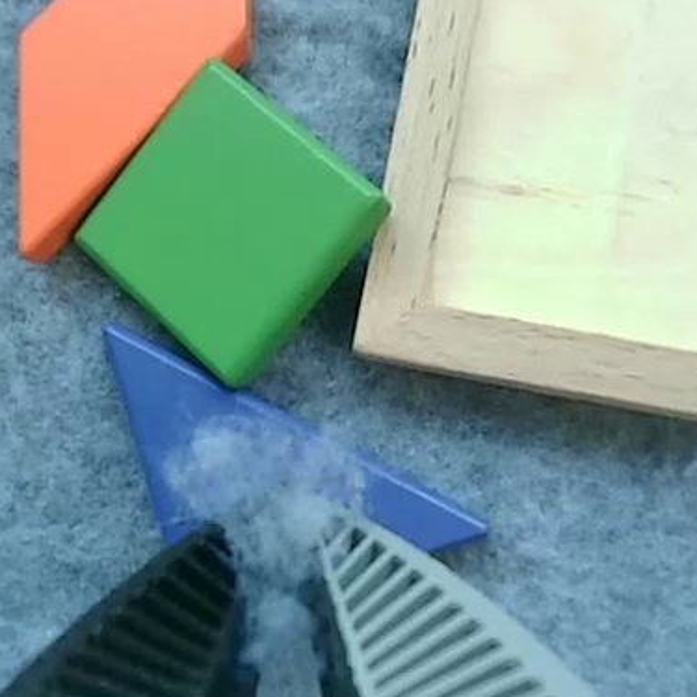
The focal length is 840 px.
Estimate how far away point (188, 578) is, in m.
0.107
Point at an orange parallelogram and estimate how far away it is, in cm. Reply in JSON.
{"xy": [123, 75], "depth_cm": 12.7}
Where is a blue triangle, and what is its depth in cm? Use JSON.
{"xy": [160, 394], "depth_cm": 12.4}
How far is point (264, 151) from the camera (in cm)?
11.9
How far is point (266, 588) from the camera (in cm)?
11.2
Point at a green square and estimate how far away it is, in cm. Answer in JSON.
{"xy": [229, 216], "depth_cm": 12.0}
